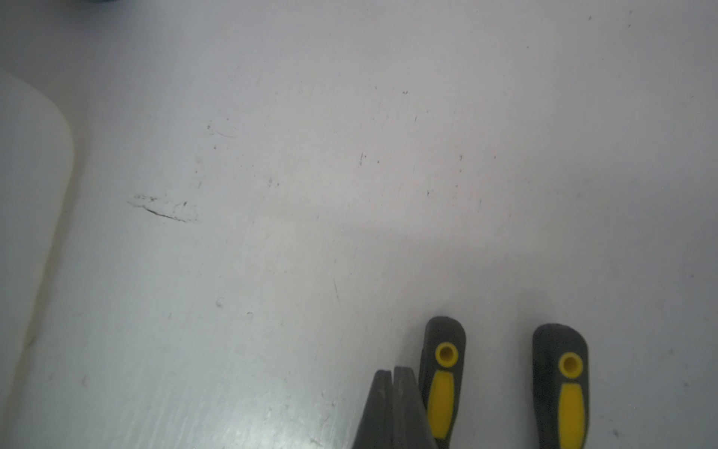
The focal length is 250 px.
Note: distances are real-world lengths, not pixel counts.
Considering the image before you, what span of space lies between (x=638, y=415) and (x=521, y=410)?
0.046 m

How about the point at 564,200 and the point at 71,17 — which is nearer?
the point at 564,200

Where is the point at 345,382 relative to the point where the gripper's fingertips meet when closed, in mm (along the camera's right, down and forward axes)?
(-16, 9, 12)

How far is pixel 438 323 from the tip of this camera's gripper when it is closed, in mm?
28

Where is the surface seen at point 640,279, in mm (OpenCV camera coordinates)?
(117, 20, 109)

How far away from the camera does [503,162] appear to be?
0.399 feet

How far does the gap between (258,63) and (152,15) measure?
6.8cm

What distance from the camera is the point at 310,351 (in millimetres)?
109

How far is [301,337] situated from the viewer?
0.361 ft

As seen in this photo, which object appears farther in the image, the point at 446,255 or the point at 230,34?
the point at 230,34

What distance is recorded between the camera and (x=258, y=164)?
0.412 feet

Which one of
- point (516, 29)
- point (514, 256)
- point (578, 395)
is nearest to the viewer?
point (578, 395)

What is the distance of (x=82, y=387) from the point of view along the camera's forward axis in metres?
0.110

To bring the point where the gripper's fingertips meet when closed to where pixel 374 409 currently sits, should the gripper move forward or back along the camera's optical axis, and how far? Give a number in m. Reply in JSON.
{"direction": "back", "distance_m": 0.025}

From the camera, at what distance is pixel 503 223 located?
116 millimetres

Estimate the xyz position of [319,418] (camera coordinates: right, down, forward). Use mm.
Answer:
(-21, 72, 104)

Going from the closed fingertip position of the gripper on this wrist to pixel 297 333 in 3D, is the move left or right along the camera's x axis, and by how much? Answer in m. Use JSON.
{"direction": "left", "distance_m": 0.037}

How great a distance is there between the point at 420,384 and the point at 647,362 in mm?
95

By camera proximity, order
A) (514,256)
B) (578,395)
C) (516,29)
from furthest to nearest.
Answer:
(516,29), (514,256), (578,395)

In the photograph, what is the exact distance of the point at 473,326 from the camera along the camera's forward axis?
10.8cm

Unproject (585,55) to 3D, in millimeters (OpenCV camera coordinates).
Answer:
(111, -85, 130)

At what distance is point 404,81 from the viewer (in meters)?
0.131

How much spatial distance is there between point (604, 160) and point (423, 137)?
8.6 cm

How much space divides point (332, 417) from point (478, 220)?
10.2 centimetres

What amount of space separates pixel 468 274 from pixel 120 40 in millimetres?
217

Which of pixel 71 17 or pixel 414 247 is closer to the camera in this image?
pixel 414 247

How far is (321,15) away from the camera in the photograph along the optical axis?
5.49 inches
